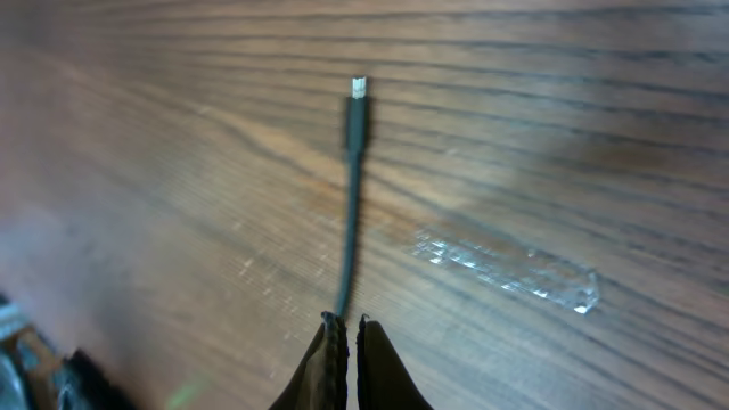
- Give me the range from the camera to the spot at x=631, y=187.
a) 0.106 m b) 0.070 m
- a
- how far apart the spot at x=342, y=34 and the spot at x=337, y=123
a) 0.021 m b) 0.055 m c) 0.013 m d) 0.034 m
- d
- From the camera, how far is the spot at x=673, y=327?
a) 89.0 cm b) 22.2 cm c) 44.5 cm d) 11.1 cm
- d
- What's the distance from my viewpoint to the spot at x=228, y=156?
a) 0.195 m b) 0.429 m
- a
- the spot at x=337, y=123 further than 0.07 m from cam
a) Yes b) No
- a
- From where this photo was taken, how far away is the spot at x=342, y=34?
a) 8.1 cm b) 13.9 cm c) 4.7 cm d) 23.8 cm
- b
